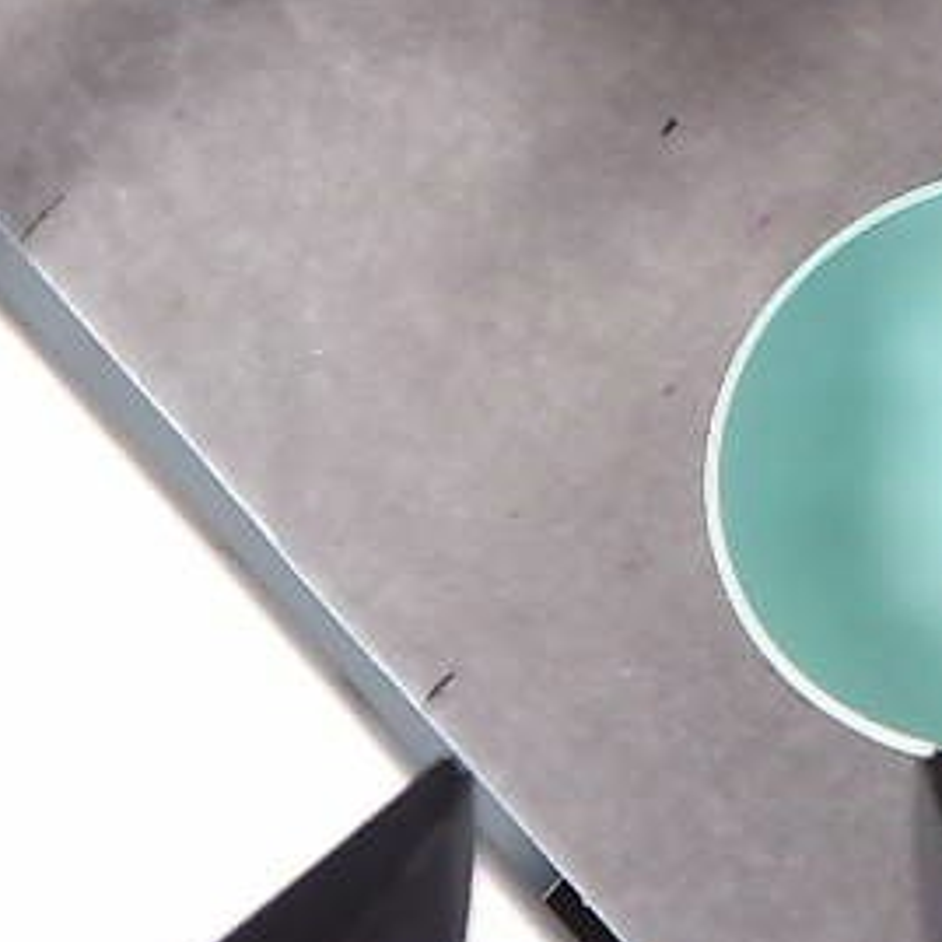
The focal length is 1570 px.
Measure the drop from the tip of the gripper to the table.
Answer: 21.3 centimeters
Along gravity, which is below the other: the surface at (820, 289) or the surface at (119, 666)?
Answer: The surface at (119, 666)
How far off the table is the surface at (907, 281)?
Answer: 3.8 centimeters
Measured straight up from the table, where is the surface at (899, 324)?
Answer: 3.0 centimeters
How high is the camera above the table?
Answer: 33.0 centimeters
